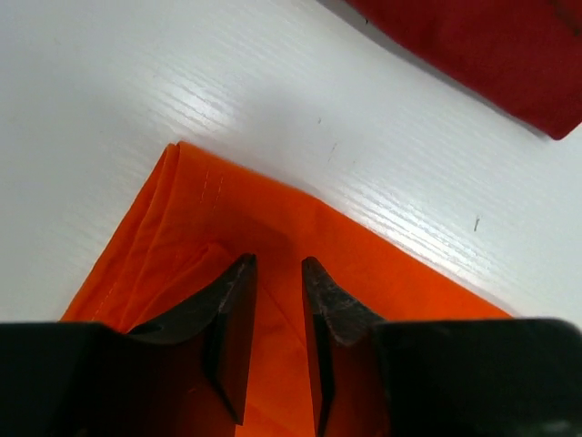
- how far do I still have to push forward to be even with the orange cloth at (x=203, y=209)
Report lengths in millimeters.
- 20 millimeters
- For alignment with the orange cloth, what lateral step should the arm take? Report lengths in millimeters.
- 33 millimeters to the left
